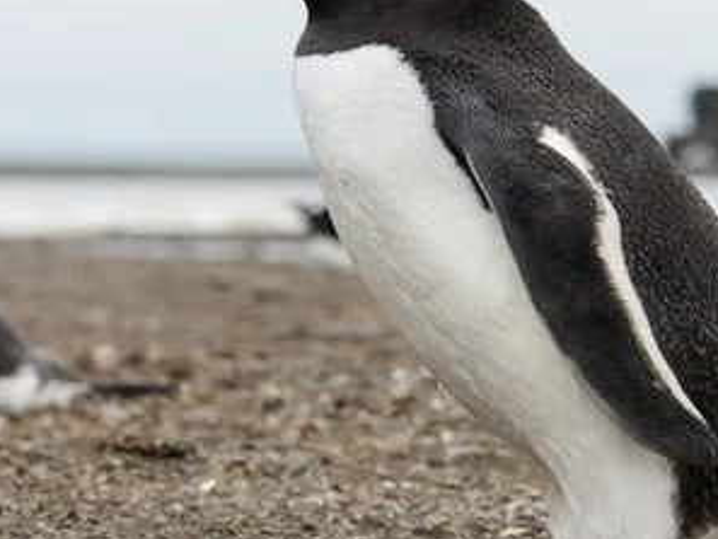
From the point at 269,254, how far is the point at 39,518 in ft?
45.9

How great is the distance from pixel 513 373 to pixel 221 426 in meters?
3.07

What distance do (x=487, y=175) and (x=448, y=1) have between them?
1.81 ft

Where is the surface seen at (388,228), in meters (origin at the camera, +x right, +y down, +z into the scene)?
(0.06, -0.08, 3.62)

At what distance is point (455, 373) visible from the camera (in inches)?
146

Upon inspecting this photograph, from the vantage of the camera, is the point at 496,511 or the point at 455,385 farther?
the point at 496,511

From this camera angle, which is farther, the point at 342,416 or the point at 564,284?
the point at 342,416

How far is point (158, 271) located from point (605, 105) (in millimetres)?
11169

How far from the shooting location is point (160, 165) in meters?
53.2

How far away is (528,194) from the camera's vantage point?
3443 mm

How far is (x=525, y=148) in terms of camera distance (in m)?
3.53

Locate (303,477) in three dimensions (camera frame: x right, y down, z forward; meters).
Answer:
(-0.17, 0.63, 5.56)

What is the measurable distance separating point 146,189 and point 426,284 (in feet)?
103

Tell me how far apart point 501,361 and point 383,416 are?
10.7ft

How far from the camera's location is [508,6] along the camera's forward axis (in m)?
3.93

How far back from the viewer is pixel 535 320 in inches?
138

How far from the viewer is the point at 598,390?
3.45 metres

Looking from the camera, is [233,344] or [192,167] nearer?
[233,344]

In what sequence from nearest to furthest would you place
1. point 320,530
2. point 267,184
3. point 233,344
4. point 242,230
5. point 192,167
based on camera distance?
point 320,530
point 233,344
point 242,230
point 267,184
point 192,167

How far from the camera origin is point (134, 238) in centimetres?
2160

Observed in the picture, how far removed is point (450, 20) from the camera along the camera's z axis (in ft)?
12.6

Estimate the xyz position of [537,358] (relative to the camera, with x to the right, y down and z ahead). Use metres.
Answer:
(0.35, 0.17, 3.54)

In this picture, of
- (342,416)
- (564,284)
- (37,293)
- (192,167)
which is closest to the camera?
(564,284)
